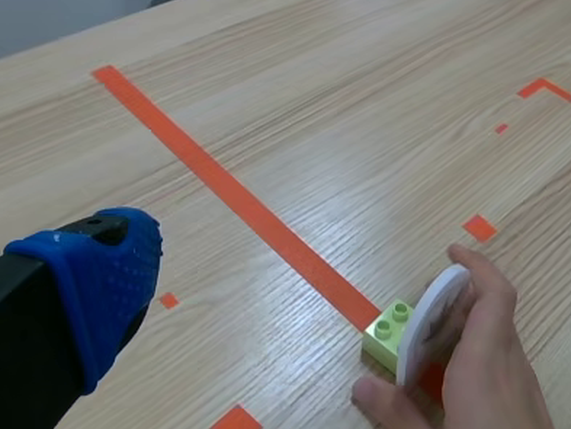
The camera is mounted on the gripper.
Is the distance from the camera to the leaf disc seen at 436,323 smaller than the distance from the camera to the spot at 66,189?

Yes.

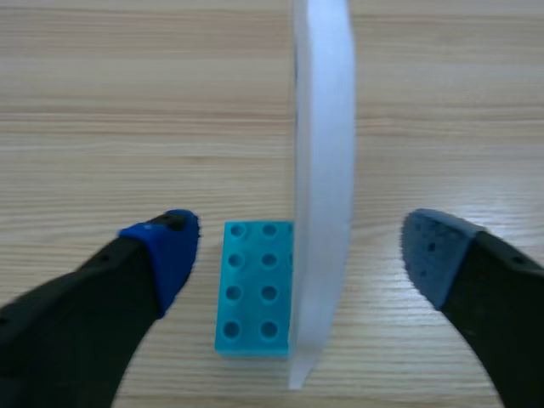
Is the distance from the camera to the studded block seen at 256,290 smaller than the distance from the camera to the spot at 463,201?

Yes.

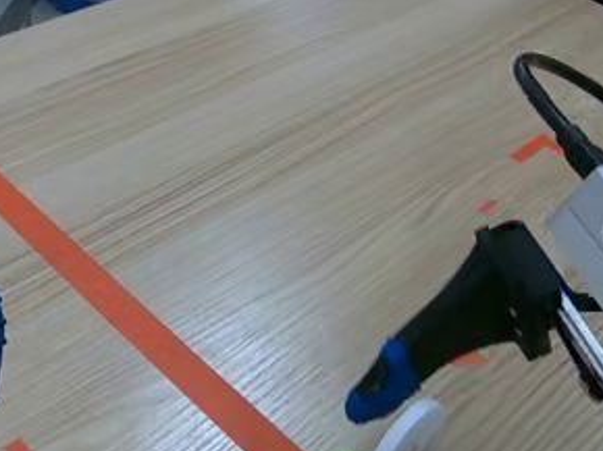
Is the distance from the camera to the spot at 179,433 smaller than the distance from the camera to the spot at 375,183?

Yes.

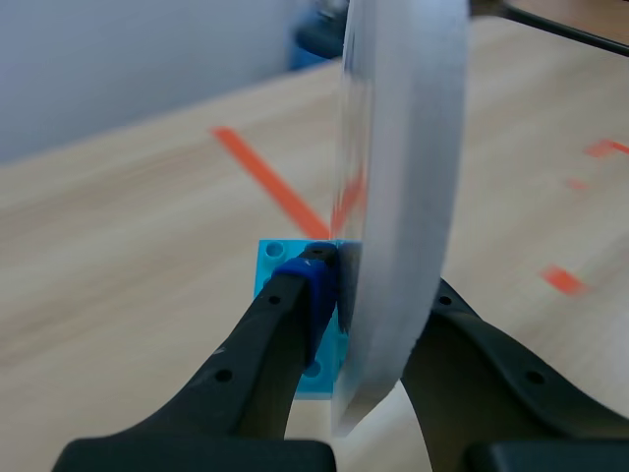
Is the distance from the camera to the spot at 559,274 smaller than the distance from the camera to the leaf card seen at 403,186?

No.

